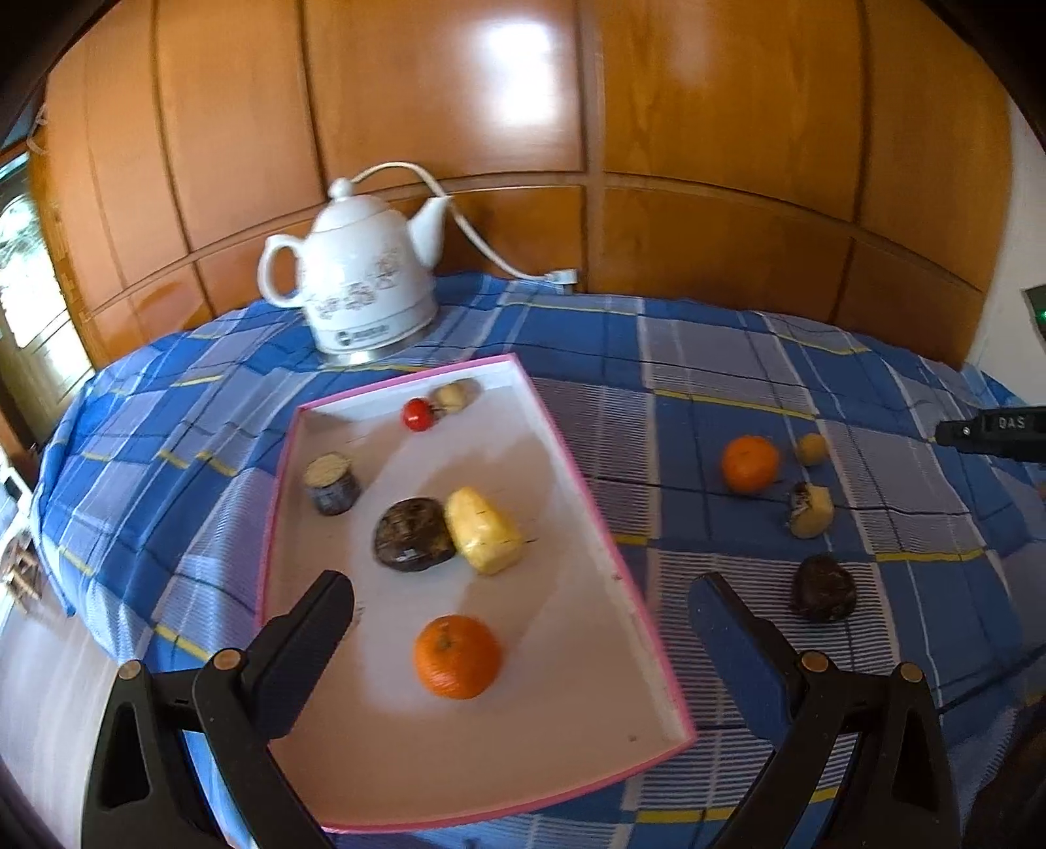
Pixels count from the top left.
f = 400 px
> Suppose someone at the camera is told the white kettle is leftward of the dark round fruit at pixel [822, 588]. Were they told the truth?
Yes
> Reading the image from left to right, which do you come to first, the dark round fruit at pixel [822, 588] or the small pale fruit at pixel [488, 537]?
The small pale fruit
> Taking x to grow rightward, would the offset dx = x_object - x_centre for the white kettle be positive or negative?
Negative
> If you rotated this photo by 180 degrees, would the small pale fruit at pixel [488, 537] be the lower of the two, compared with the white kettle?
No
